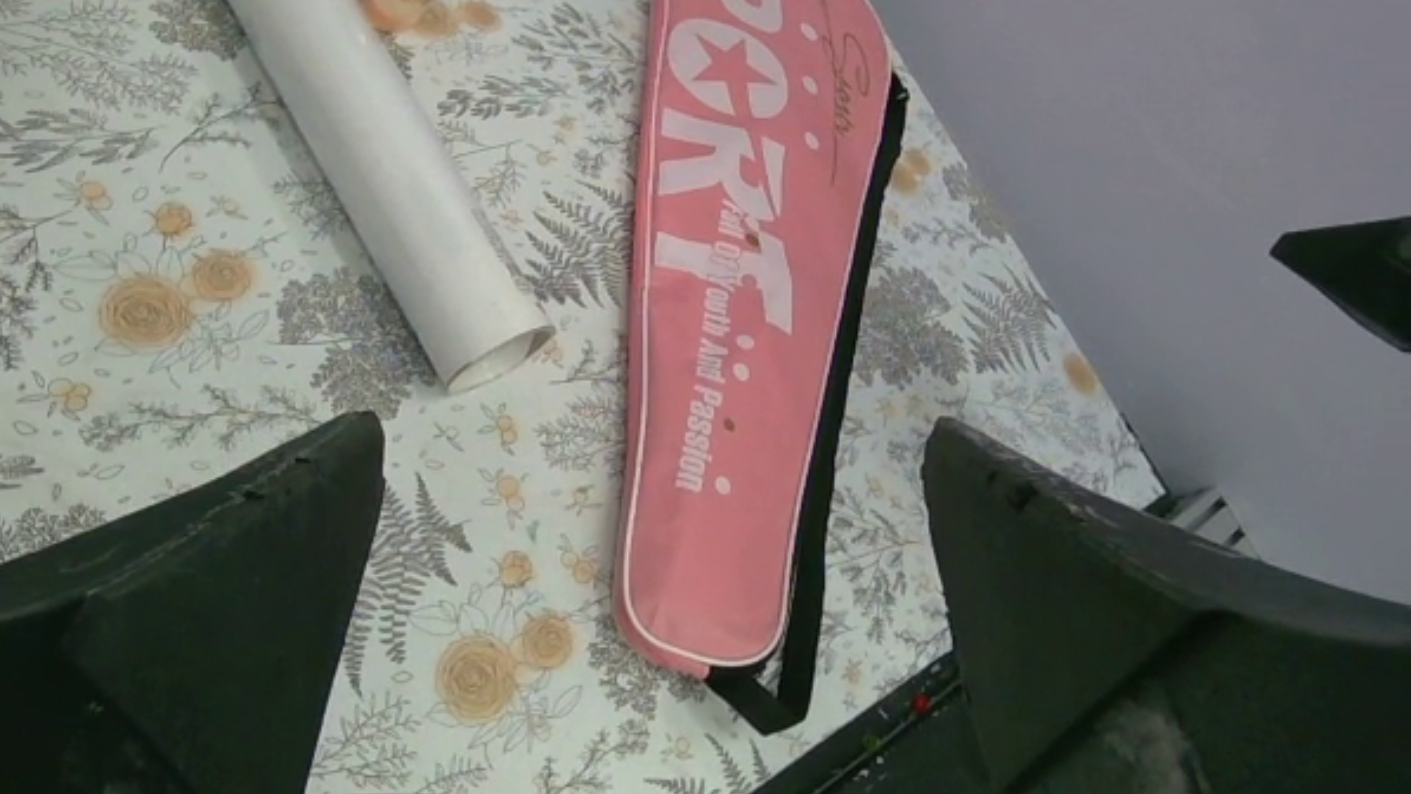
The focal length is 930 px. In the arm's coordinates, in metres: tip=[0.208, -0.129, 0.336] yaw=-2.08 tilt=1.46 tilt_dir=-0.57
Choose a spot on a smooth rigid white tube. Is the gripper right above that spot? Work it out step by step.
Smooth rigid white tube: at (414, 213)
Spot straight below the gripper: (279, 724)
Error right in the picture ≈ 0.005 m
Error up in the picture ≈ 0.239 m
Picture right, in the arm's axes = (cos(yaw), sin(yaw)) = (cos(-2.08), sin(-2.08)) = (-0.487, -0.873)
Picture up, in the arm's axes = (-sin(yaw), cos(yaw)) = (0.873, -0.487)
Move = error right × picture right + error up × picture up = 0.005 × (-0.487, -0.873) + 0.239 × (0.873, -0.487) = (0.206, -0.121) m
Goal = tip + move = (0.208, -0.129) + (0.206, -0.121) = (0.414, -0.250) m
Distance to move = √(0.206² + (-0.121)²) = 0.239 m
Lined up (within 0.02 m)? 0.239 ≥ 0.02, so no
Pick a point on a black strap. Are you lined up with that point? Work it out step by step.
Black strap: at (766, 710)
Spot straight below the gripper: (279, 724)
Error right in the picture ≈ 0.232 m
Error up in the picture ≈ 0.023 m
Picture right, in the arm's axes = (cos(yaw), sin(yaw)) = (cos(-2.08), sin(-2.08)) = (-0.487, -0.873)
Picture up, in the arm's axes = (-sin(yaw), cos(yaw)) = (0.873, -0.487)
Move = error right × picture right + error up × picture up = 0.232 × (-0.487, -0.873) + 0.023 × (0.873, -0.487) = (-0.093, -0.214) m
Goal = tip + move = (0.208, -0.129) + (-0.093, -0.214) = (0.115, -0.343) m
Distance to move = √((-0.093)² + (-0.214)²) = 0.233 m
Lined up (within 0.02 m)? 0.233 ≥ 0.02, so no
